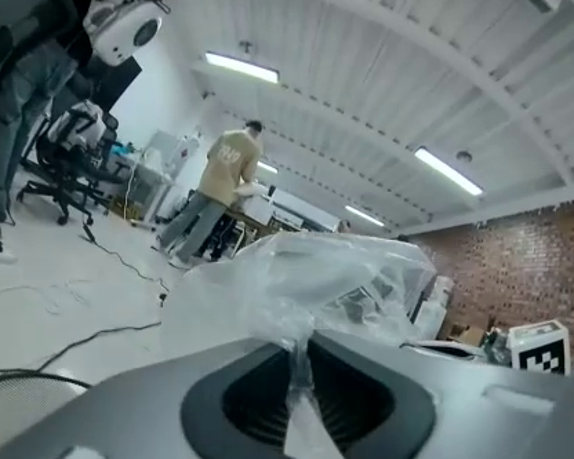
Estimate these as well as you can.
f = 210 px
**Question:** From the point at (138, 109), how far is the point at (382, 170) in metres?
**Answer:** around 4.48 metres

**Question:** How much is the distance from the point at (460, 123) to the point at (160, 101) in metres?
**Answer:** around 4.59 metres

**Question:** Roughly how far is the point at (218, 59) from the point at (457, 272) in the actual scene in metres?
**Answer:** around 4.96 metres

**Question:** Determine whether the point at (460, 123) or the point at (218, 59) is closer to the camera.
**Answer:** the point at (460, 123)

